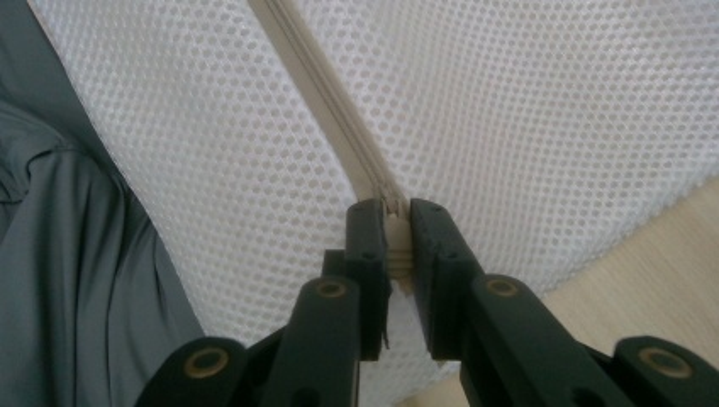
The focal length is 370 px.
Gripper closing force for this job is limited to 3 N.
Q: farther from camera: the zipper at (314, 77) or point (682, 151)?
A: Point (682, 151)
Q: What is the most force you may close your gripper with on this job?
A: 3 N
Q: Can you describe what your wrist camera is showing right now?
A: Two dark gripper fingers reach up from the bottom of the view and are closed around the end of a beige zipper on white mesh fabric. Folds of dark grey-green cloth lie on the left. A pale surface with a wood-like look shows at the lower right.
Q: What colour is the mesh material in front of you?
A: The mesh is white.
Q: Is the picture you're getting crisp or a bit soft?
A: It is a bit soft and grainy, though the main shapes are still clear.
